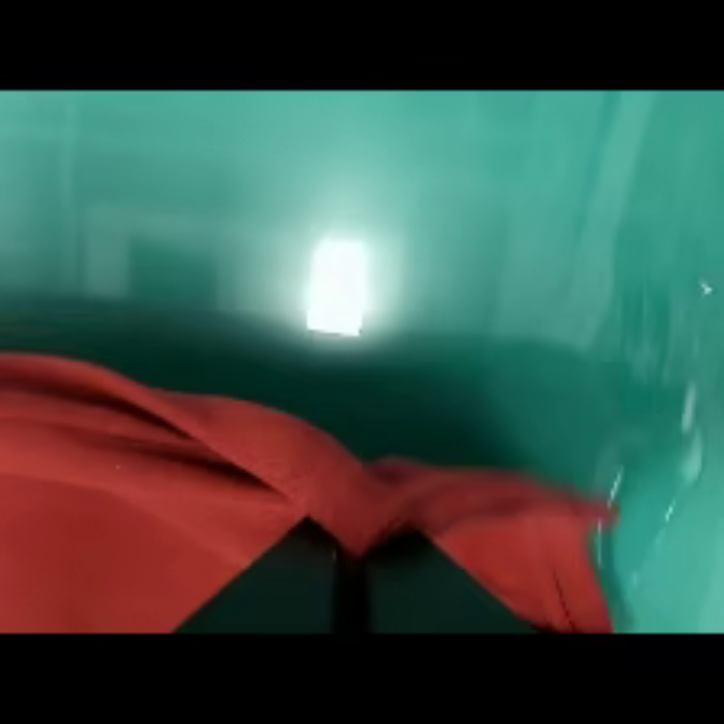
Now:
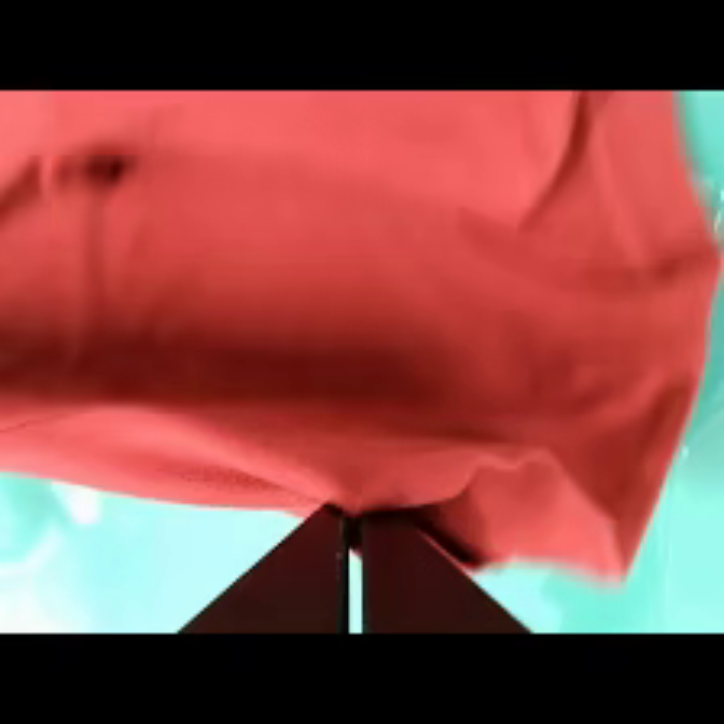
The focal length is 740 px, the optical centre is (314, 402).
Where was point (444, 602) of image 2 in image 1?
on the gripper
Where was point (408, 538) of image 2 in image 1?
on the gripper
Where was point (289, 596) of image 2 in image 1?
on the gripper
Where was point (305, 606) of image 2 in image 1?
on the gripper
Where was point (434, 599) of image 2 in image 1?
on the gripper
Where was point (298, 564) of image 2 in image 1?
on the gripper
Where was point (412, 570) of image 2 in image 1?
on the gripper
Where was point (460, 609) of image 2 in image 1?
on the gripper
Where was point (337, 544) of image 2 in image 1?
on the gripper
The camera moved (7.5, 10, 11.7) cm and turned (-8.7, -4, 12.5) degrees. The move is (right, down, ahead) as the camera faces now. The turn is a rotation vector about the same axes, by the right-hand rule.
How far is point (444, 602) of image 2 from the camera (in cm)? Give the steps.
Same point in image 1: it moves with the camera, so can't triangulate
Depth ≈ 11.2 cm
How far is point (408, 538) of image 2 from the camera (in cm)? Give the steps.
Same point in image 1: it moves with the camera, so can't triangulate
Depth ≈ 13.9 cm
